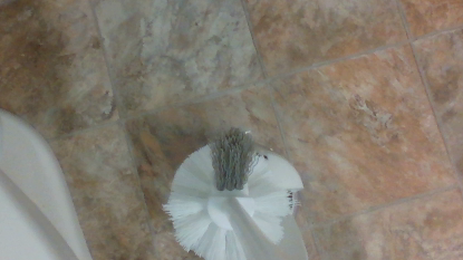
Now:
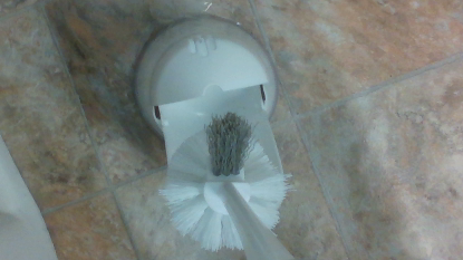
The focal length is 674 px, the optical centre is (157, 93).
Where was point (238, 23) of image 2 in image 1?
[271, 149]
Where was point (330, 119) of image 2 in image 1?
[338, 231]
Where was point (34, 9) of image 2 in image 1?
[116, 124]
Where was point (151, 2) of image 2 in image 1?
[206, 127]
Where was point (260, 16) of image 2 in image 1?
[288, 145]
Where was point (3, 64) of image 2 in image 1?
[89, 163]
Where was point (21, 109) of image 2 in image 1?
[98, 200]
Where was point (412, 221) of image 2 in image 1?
out of view
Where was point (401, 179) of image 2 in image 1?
out of view
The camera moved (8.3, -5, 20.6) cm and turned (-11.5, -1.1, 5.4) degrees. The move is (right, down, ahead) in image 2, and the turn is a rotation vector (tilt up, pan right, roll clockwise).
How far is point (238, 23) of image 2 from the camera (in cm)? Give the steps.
Same point in image 1: (271, 149)
Lens distortion: small
With the camera's turn undone = (271, 149) rotated by (11.5, 1.1, -5.4) degrees = (283, 2)
Shift in x = 283 - 238 = 45 px
Pixels from centre = 283 - 157 = 126 px
Depth = (focal length · move right - pixels from centre · move ahead) / shift = (674 · 8.3 - 126 · 20.6) / 45 = (5594.2 - 2595.6) / 45 = 2998.6 / 45 = 66.6 cm
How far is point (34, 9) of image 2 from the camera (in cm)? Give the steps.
Same point in image 1: (116, 124)
Lens distortion: small
With the camera's turn undone = (116, 124) rotated by (11.5, 1.1, -5.4) degrees = (125, -9)
Shift in x = 125 - 34 = 91 px
Pixels from centre = 125 - 157 = -32 px
Depth = (focal length · move right - pixels from centre · move ahead) / shift = (674 · 8.3 - (-32) · 20.6) / 91 = (5594.2 - (-659.2)) / 91 = 6253.4 / 91 = 68.7 cm
